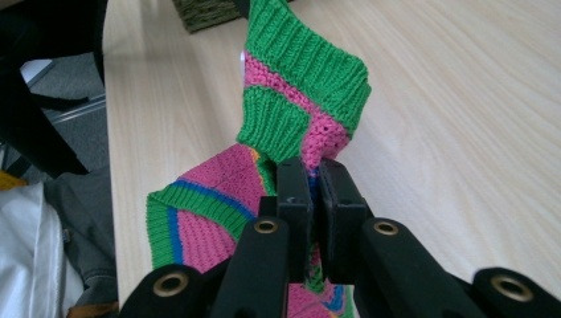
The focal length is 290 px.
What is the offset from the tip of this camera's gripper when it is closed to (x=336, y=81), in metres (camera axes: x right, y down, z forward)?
(0.013, -0.037, 0.000)

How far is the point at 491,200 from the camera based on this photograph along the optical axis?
0.666 ft

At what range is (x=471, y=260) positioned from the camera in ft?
0.609

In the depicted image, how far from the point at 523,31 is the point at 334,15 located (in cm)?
18.7

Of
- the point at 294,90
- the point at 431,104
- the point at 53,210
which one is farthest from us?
the point at 53,210

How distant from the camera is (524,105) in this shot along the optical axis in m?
0.238

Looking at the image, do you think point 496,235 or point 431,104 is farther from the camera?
point 431,104

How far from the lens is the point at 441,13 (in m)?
0.307

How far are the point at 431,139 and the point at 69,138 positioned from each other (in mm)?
1368

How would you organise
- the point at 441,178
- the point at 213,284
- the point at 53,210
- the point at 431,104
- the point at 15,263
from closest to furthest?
the point at 213,284, the point at 441,178, the point at 431,104, the point at 15,263, the point at 53,210

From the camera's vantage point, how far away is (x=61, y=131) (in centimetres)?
119.7

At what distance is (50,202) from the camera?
0.352 metres

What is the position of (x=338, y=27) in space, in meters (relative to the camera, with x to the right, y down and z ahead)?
(0.065, -0.146, 0.319)

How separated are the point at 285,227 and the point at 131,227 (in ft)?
0.668

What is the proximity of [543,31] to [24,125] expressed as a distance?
2.086 ft

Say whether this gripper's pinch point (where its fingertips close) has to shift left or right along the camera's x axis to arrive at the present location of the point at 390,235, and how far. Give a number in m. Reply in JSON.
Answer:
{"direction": "right", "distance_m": 0.017}

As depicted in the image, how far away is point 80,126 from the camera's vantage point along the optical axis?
1.203 m

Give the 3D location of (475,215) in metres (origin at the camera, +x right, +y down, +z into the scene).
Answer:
(0.137, 0.039, 0.199)

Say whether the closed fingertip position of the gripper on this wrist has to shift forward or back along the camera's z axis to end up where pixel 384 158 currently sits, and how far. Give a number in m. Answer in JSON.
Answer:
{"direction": "forward", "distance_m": 0.118}

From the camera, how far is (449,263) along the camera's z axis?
0.186 meters

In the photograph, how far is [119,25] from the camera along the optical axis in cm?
37.8

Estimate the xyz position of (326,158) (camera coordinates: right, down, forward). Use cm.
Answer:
(1.7, 0.0, 10.8)

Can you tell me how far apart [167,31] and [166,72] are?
3.00 inches

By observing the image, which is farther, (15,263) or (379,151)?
(15,263)

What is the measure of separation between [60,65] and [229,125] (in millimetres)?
1633

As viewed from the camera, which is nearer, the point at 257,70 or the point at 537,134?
the point at 257,70

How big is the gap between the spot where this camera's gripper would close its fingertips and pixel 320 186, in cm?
2.2
